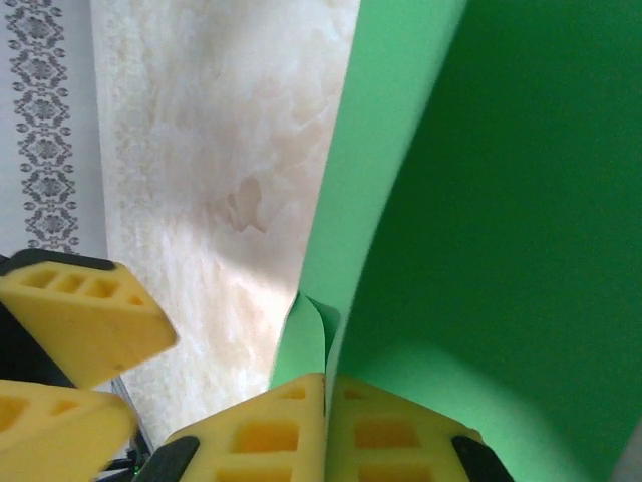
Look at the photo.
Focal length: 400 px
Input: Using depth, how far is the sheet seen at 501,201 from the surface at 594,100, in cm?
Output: 2.5 cm
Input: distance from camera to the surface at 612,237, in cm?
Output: 7.5 cm
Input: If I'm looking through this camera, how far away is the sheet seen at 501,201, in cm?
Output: 8.6 cm
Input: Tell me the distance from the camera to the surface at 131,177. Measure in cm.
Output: 42.5 cm
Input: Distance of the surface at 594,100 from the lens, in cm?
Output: 7.3 cm
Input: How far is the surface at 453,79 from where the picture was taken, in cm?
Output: 8.8 cm
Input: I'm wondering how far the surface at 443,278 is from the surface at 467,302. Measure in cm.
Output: 0.8 cm
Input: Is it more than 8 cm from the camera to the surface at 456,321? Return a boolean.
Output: true
